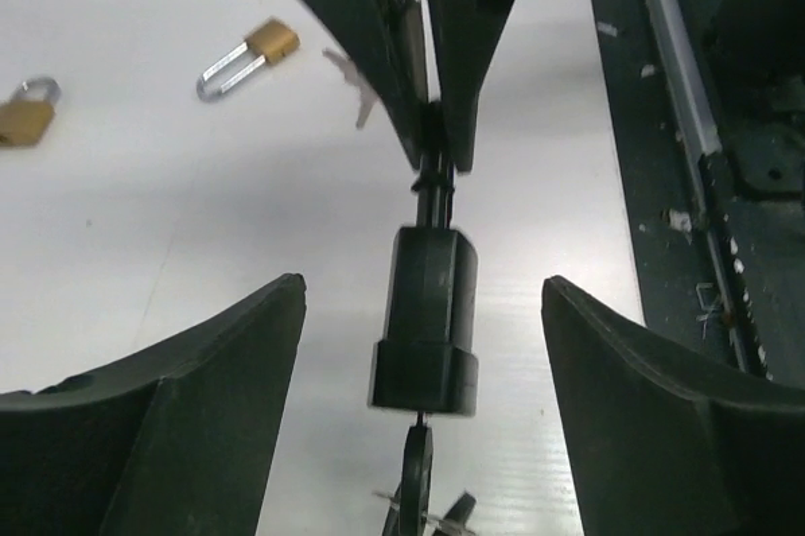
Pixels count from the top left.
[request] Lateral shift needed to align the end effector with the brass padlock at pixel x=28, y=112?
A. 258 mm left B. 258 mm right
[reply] A. 258 mm left
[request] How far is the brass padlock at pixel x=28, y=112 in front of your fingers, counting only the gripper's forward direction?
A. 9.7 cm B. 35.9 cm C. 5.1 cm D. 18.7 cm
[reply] D. 18.7 cm
